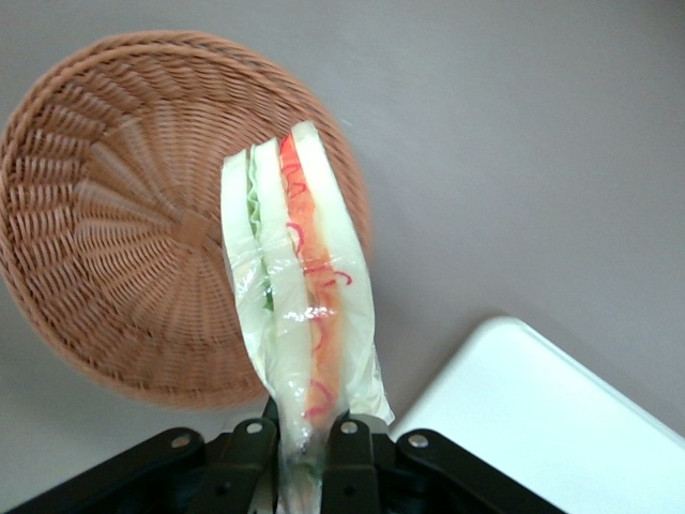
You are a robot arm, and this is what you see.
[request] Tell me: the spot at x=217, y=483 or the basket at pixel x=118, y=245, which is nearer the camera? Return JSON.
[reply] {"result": "spot at x=217, y=483"}
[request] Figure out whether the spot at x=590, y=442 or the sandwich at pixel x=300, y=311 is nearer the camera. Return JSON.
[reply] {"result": "sandwich at pixel x=300, y=311"}
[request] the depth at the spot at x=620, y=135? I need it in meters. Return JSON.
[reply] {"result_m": 0.357}
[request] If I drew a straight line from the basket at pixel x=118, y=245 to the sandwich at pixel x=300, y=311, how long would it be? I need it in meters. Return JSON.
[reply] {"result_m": 0.289}
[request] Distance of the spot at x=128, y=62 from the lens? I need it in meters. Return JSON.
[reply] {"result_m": 0.298}
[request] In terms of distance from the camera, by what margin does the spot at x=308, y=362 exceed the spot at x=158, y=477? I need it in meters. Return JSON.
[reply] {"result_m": 0.032}
